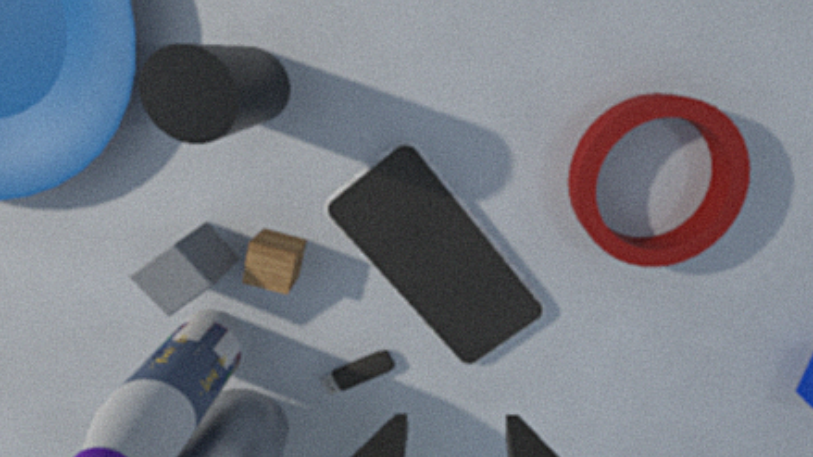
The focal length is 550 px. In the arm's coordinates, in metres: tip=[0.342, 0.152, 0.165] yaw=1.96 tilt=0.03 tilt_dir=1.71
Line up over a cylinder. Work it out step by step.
Cylinder: pixel (212, 89)
Spot straight below the gripper: (450, 205)
Error right in the image: about -0.101 m
Error up in the image: about 0.068 m
Image right, in the arm's axes = (cos(yaw), sin(yaw)) = (cos(1.96), sin(1.96)) = (-0.379, 0.925)
Image up, in the arm's axes = (-sin(yaw), cos(yaw)) = (-0.925, -0.379)
Move = error right * image right + error up * image up = -0.101 * (-0.379, 0.925) + 0.068 * (-0.925, -0.379) = (-0.025, -0.119) m
Goal = tip + move = (0.342, 0.152) + (-0.025, -0.119) = (0.317, 0.033) m
Length of the move = sqrt((-0.025)^2 + (-0.119)^2) = 0.122 m
Lined up already (within 0.02 m)? 0.122 >= 0.02, so no
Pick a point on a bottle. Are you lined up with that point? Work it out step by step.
Bottle: pixel (150, 417)
Spot straight below the gripper: (450, 205)
Error right in the image: about -0.142 m
Error up in the image: about -0.079 m
Image right, in the arm's axes = (cos(yaw), sin(yaw)) = (cos(1.96), sin(1.96)) = (-0.379, 0.925)
Image up, in the arm's axes = (-sin(yaw), cos(yaw)) = (-0.925, -0.379)
Move = error right * image right + error up * image up = -0.142 * (-0.379, 0.925) + (-0.079) * (-0.925, -0.379) = (0.127, -0.101) m
Goal = tip + move = (0.342, 0.152) + (0.127, -0.101) = (0.469, 0.051) m
Length of the move = sqrt(0.127^2 + (-0.101)^2) = 0.162 m
Lined up (within 0.02 m)? 0.162 >= 0.02, so no
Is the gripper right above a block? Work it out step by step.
Block: pixel (275, 261)
Spot straight below the gripper: (450, 205)
Error right in the image: about -0.101 m
Error up in the image: about -0.030 m
Image right, in the arm's axes = (cos(yaw), sin(yaw)) = (cos(1.96), sin(1.96)) = (-0.379, 0.925)
Image up, in the arm's axes = (-sin(yaw), cos(yaw)) = (-0.925, -0.379)
Move = error right * image right + error up * image up = -0.101 * (-0.379, 0.925) + (-0.030) * (-0.925, -0.379) = (0.066, -0.082) m
Goal = tip + move = (0.342, 0.152) + (0.066, -0.082) = (0.408, 0.070) m
Length of the move = sqrt(0.066^2 + (-0.082)^2) = 0.105 m
Lined up (within 0.02 m)? 0.105 >= 0.02, so no
